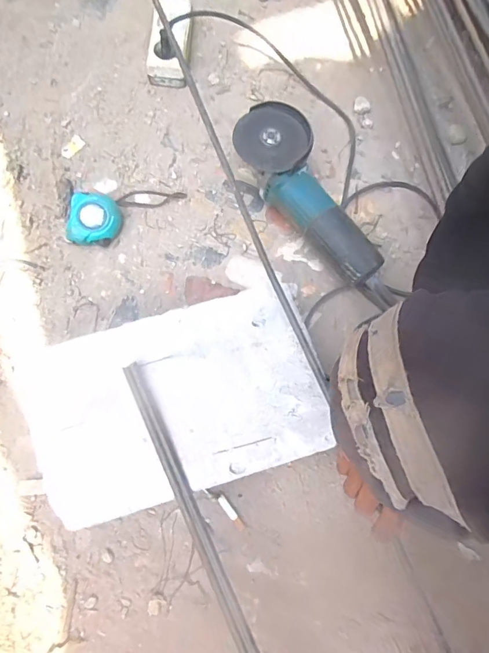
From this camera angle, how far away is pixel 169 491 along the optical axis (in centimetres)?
45.7

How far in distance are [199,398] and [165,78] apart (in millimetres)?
513

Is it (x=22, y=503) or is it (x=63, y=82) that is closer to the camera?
(x=22, y=503)

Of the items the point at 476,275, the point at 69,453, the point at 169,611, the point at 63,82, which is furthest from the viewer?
the point at 63,82

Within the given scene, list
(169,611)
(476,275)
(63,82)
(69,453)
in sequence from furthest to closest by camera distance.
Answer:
(63,82) → (169,611) → (69,453) → (476,275)

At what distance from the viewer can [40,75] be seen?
704mm

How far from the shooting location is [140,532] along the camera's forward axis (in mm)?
536

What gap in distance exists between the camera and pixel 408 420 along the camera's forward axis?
206 mm

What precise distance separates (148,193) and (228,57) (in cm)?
27.3

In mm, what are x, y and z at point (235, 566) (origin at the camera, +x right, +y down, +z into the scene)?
(-11, 293, 531)

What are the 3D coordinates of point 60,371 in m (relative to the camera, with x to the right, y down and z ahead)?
(-0.208, 0.051, 0.493)

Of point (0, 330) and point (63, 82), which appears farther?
point (63, 82)

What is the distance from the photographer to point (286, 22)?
29.30 inches

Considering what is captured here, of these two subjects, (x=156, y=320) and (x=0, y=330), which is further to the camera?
(x=0, y=330)

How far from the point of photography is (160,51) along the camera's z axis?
664mm

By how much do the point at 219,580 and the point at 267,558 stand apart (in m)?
0.12

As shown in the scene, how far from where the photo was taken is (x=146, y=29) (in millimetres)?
733

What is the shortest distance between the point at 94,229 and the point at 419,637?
0.66m

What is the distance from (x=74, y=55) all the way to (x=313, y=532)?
0.81m

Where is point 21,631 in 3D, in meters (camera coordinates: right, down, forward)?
(-0.254, 0.347, 0.496)

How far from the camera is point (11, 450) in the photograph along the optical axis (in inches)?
22.14

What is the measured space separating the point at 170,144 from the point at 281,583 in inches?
24.87

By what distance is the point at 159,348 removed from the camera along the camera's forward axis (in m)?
0.49
